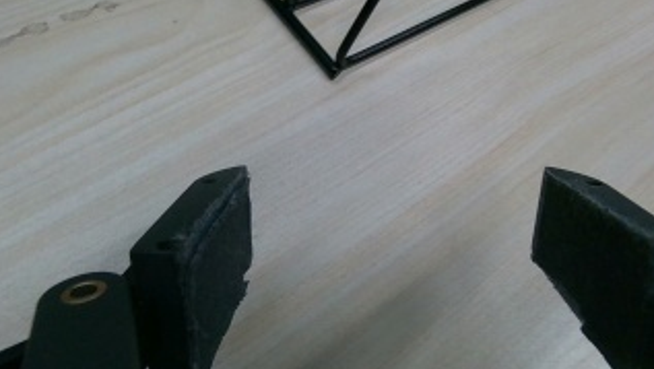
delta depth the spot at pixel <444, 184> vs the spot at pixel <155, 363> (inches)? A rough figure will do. 3 inches
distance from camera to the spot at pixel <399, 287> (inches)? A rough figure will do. 5 inches
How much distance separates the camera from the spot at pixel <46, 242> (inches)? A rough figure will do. 5 inches
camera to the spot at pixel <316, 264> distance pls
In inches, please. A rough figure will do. 5 inches
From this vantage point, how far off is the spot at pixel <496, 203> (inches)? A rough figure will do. 6 inches
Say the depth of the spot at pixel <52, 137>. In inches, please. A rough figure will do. 5 inches
